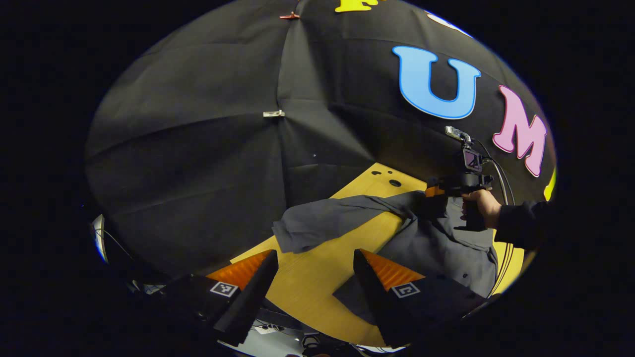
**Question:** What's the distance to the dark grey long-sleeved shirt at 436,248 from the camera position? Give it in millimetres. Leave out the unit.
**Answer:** 306

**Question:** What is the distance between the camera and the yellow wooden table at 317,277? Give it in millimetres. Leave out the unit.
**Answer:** 258

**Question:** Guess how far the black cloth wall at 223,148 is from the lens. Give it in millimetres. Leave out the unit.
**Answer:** 523

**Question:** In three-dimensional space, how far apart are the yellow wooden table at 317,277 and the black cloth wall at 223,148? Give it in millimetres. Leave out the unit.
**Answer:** 575

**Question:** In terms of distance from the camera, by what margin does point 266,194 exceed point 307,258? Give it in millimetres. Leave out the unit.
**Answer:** 437

